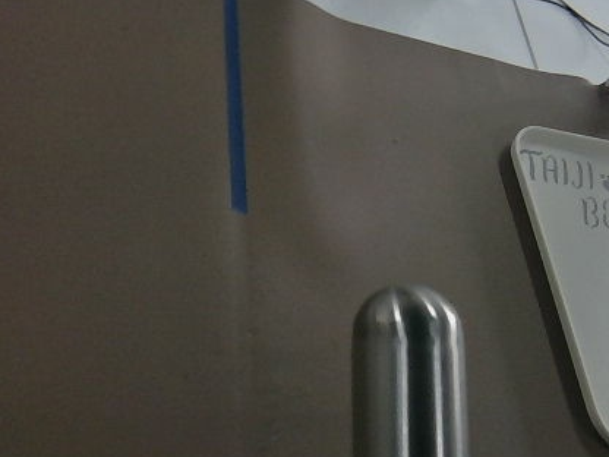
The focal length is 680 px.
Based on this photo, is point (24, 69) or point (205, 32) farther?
point (205, 32)

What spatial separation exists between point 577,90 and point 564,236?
12.7 cm

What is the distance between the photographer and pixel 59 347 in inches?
11.37

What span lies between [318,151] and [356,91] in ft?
0.206

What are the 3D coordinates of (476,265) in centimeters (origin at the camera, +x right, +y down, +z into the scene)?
(9.6, 2.1, 37.6)

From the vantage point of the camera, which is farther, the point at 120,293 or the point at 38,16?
the point at 38,16

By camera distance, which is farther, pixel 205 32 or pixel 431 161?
pixel 431 161

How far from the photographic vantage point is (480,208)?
391 mm

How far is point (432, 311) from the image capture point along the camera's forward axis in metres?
0.122

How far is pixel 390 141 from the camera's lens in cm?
38.4

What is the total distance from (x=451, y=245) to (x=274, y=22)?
0.569ft

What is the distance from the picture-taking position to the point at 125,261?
0.306 meters

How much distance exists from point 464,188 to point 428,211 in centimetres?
3.2

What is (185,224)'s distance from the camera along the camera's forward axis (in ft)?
1.046

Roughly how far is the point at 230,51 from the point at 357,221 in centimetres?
12.3

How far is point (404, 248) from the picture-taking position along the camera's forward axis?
362 millimetres

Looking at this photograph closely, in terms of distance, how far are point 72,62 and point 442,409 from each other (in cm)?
26.8

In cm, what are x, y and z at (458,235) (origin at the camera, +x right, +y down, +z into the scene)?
(8.7, 0.4, 38.0)

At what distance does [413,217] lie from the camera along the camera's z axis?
371 millimetres

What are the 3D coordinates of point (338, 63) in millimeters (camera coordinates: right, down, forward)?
(21, -101, 414)

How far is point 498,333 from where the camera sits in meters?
0.365

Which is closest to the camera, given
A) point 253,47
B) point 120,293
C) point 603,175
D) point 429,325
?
point 429,325

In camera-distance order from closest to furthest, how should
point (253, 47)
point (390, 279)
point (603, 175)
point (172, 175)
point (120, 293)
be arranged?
point (120, 293) → point (172, 175) → point (390, 279) → point (253, 47) → point (603, 175)
